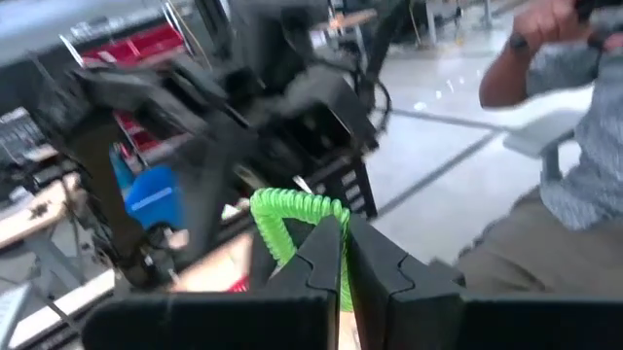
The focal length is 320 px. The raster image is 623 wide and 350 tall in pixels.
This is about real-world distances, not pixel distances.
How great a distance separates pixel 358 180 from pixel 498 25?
5.409m

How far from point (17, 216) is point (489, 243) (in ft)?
6.872

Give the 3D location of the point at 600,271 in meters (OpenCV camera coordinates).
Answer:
(0.497, 0.163, 0.543)

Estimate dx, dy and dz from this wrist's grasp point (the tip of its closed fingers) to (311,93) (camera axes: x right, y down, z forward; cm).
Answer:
(-1.2, -7.7, 10.9)

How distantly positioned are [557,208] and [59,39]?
481.9 centimetres

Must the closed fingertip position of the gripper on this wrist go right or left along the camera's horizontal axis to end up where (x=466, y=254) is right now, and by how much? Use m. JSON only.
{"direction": "right", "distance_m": 0.322}

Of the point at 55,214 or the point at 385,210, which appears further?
the point at 385,210

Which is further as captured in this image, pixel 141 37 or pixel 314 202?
pixel 141 37

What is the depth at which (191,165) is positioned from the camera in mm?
198

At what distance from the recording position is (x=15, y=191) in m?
1.905

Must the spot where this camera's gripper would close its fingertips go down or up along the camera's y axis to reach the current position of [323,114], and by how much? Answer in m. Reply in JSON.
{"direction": "up", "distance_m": 0.061}

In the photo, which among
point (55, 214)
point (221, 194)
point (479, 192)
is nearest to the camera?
point (221, 194)

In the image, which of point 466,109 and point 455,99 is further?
point 455,99

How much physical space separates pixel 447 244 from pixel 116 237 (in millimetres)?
1464

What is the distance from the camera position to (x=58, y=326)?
60.9cm

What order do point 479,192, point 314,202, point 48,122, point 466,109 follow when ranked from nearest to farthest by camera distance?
point 314,202 → point 48,122 → point 479,192 → point 466,109

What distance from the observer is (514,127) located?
7.511 feet

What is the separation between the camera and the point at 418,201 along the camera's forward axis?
1940 mm

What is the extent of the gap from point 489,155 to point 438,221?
732 mm

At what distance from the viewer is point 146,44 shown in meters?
3.839

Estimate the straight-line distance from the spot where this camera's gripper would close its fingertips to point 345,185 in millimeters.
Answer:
719

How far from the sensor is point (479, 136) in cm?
234.7

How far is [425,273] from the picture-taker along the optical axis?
0.218ft

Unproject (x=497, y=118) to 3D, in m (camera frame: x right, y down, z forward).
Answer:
(1.465, -0.478, 2.495)

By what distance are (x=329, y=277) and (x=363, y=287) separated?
1.8cm

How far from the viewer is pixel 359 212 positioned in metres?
0.874

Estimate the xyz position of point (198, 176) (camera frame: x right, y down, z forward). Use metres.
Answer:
(-0.072, -0.001, 0.195)
